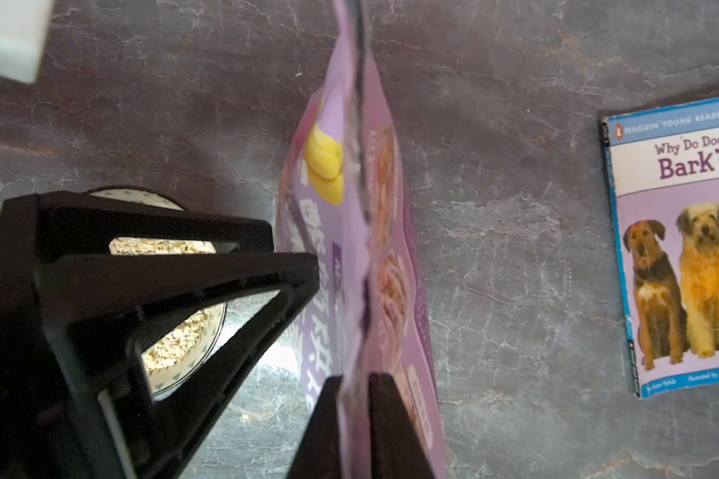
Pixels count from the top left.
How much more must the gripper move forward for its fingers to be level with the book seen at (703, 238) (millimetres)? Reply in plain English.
In the pointing direction, the distance still to close between the jaws and the book seen at (703, 238) is 201 millimetres.
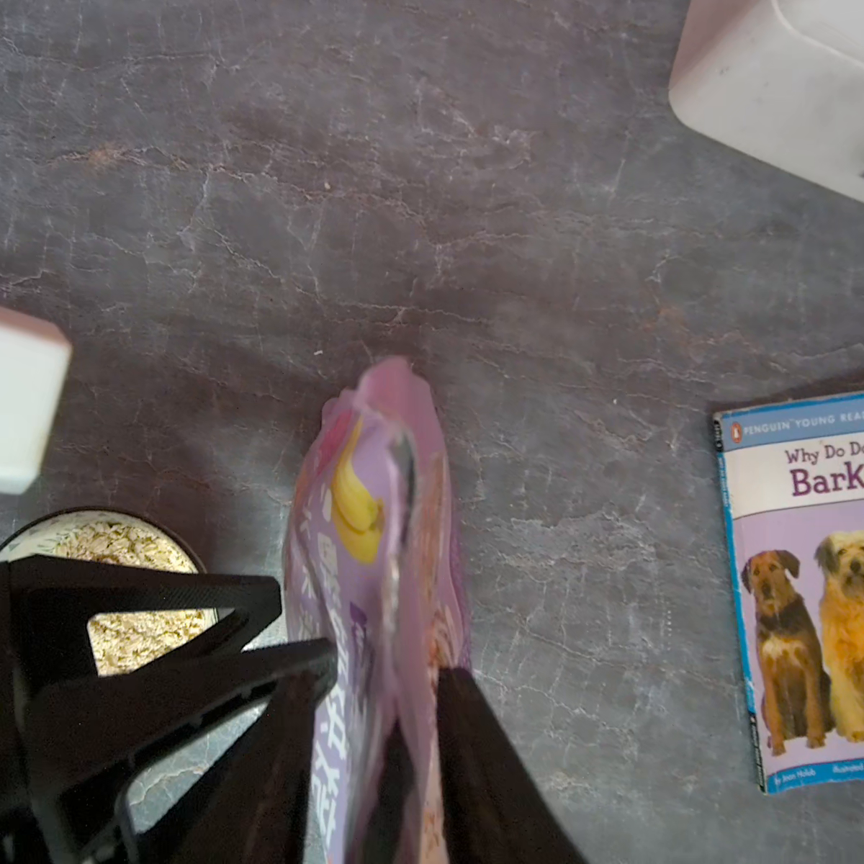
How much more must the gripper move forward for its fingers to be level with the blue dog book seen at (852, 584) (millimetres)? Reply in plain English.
In the pointing direction, the distance still to close between the jaws and the blue dog book seen at (852, 584) is 175 millimetres.
